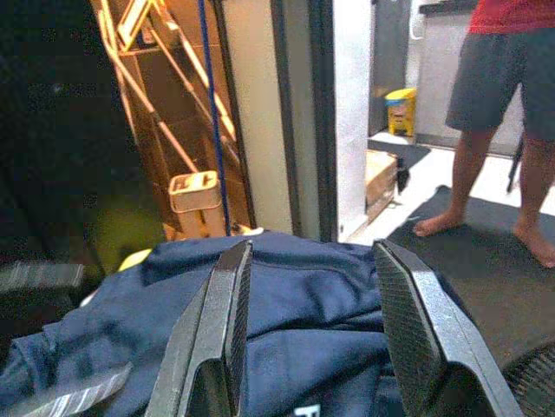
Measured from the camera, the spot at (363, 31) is 96.2 centimeters away.
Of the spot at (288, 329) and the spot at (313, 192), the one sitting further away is the spot at (313, 192).
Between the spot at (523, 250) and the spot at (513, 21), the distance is 65.4 centimeters.
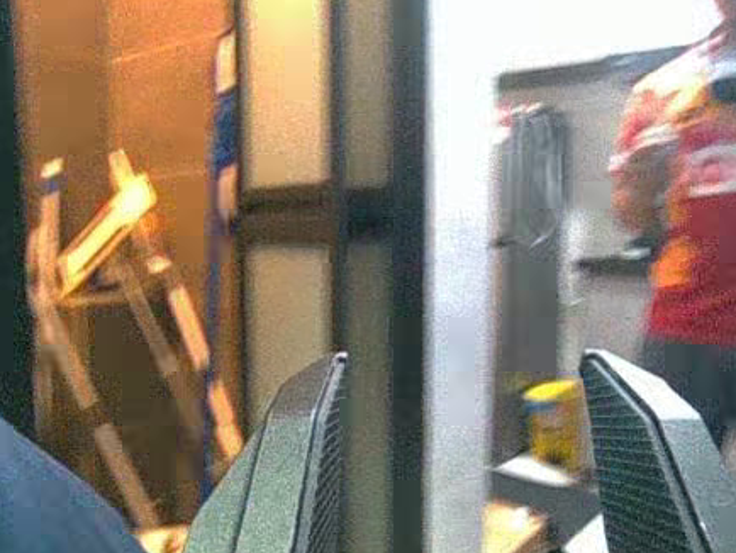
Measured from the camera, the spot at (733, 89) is 104.7 centimeters away.
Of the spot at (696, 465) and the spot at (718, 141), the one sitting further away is the spot at (718, 141).
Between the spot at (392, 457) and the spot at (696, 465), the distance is 96.0 centimeters.
